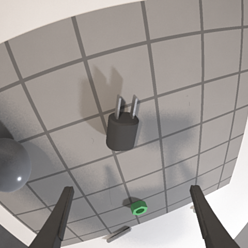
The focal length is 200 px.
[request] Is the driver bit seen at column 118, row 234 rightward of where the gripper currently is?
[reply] Nope
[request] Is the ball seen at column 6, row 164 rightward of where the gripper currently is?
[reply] Nope
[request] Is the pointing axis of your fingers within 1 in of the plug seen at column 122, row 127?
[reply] Yep
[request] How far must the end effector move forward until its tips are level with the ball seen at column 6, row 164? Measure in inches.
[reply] 0.4 in
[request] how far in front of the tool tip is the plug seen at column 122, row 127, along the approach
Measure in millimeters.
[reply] 52 mm
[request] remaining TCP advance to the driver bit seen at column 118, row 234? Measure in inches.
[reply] 3.2 in
